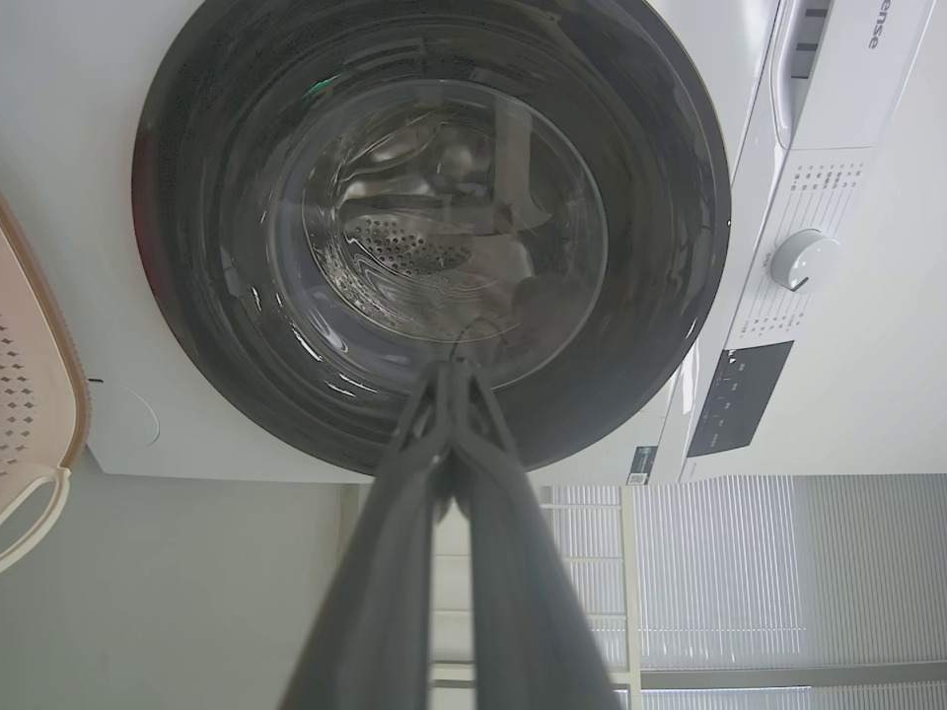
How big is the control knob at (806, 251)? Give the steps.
True size ≈ 5.7 cm
Edge pixels: (787, 288), (818, 230)
Apparent size = √((818 - 787)² + (288 - 230)²) = 66 px
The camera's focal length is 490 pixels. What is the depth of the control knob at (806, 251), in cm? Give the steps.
Depth = focal length × true size / apparent size = 490 × 5.7 / 66 = 42.3 cm
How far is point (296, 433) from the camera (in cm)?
50.5
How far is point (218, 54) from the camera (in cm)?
32.9
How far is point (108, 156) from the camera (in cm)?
40.2
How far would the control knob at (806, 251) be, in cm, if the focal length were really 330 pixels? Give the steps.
Depth = focal length × true size / apparent size = 330 × 5.7 / 66 = 28.5 cm
